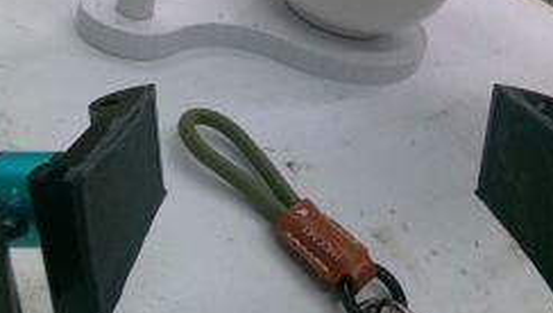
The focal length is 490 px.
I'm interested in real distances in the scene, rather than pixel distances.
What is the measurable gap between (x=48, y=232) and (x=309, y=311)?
122mm

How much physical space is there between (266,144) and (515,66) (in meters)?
0.29

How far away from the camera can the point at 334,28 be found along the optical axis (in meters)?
0.30

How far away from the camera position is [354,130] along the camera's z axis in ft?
0.88

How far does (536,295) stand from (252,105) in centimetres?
15.7

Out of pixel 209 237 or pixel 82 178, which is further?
pixel 209 237

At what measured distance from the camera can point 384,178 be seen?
24.6 centimetres

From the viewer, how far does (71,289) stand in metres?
0.08

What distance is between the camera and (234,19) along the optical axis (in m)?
0.29

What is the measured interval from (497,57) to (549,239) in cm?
37.9

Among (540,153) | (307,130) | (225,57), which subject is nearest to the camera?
(540,153)

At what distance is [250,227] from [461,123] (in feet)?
0.60

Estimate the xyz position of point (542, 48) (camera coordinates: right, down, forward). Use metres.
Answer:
(0.266, -0.108, 0.480)

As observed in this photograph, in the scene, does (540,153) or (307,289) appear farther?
(307,289)

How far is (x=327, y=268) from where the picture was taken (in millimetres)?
182

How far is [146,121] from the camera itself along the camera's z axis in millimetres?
94

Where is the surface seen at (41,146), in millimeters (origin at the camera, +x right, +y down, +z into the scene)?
(-93, -4, 194)

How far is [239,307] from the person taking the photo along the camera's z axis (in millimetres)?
170

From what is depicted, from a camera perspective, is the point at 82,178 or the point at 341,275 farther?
the point at 341,275

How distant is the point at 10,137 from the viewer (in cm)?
19.2

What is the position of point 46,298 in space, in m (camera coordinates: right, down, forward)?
(-0.067, 0.041, 0.147)

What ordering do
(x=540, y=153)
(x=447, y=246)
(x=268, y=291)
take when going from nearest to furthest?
(x=540, y=153) → (x=268, y=291) → (x=447, y=246)
